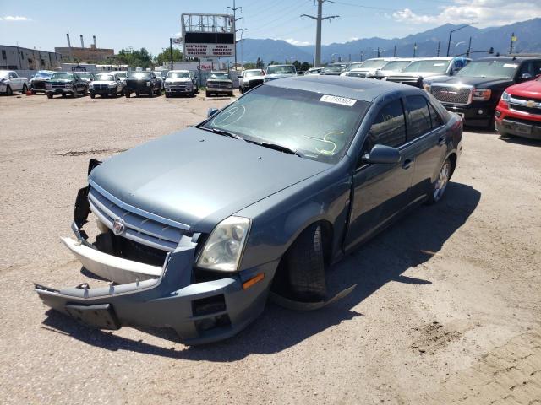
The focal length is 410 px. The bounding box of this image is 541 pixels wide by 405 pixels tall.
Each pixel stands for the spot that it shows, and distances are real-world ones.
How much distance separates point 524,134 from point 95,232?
9288 millimetres

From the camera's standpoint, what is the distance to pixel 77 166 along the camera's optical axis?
696cm

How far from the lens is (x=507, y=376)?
2.52 m

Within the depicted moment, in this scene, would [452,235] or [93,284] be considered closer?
[93,284]

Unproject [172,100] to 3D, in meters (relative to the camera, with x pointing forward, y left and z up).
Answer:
(22.98, 5.57, 5.76)

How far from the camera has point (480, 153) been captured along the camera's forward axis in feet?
28.3

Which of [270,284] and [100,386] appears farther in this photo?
[270,284]

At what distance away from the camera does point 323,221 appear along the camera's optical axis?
3006 millimetres

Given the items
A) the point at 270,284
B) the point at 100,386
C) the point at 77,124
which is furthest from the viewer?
the point at 77,124

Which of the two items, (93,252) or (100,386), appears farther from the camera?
(93,252)

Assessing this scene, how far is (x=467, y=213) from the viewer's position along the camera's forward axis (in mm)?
5289

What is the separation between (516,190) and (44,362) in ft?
21.3

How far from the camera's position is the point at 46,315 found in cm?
288

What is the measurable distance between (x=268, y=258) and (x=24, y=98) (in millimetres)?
27337

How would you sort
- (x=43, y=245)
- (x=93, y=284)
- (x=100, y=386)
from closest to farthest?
(x=100, y=386)
(x=93, y=284)
(x=43, y=245)

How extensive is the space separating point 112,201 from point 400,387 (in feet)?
7.29

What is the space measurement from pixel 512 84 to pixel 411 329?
34.7ft

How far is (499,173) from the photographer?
7.14m

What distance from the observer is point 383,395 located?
2352mm

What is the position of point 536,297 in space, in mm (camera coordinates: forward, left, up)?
(3430, -2243, -802)

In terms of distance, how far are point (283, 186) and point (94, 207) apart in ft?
4.79

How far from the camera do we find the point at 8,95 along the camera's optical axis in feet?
86.9

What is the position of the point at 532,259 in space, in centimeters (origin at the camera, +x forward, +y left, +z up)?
(411, -264, -58)
